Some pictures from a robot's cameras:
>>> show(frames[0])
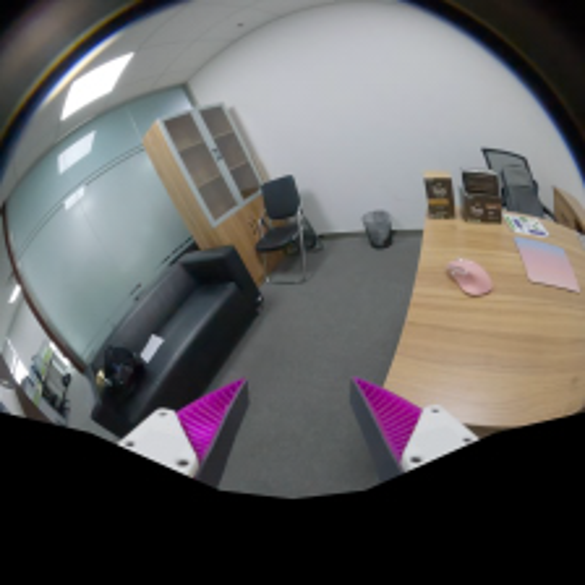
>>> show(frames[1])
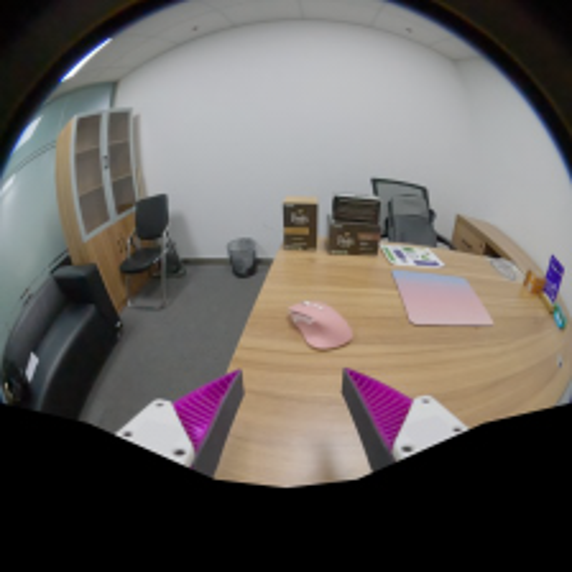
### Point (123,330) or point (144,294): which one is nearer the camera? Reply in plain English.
Going with point (123,330).

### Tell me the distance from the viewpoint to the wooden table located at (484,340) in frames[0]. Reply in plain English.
About 28 cm from the camera.

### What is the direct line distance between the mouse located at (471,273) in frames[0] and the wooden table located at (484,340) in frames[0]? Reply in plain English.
approx 15 cm

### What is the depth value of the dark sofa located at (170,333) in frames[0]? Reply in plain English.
I'd say 142 cm.

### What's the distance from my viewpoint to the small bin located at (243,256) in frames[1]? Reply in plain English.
180 cm from the camera.

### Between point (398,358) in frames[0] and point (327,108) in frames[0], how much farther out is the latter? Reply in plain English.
Around 108 cm, I think.

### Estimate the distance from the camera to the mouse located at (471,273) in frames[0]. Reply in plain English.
Estimated at 36 cm.

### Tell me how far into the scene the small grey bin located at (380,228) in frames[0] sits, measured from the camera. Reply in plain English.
It's 176 cm away.

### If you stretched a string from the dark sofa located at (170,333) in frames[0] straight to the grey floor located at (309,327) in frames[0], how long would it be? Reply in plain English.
Around 96 cm.

